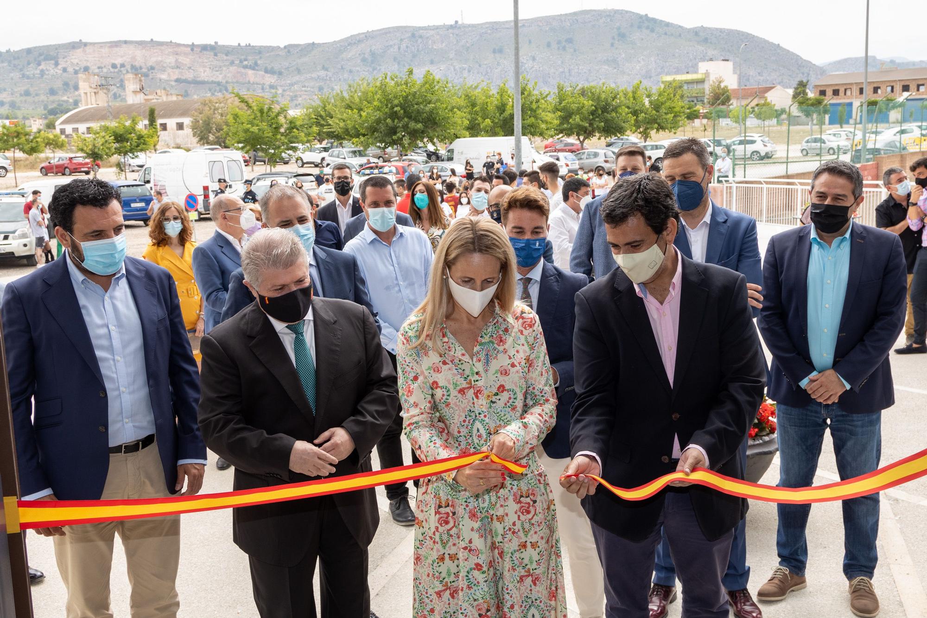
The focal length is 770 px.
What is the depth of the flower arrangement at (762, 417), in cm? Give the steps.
Endpoints: (771, 400), (753, 442)
Physical size ≈ 28.8 cm
Size in the image = √((771 - 753)² + (442 - 400)²) = 46 px
Depth = focal length · physical size / size in the image = 770 · 28.8 / 46 = 482.1 cm
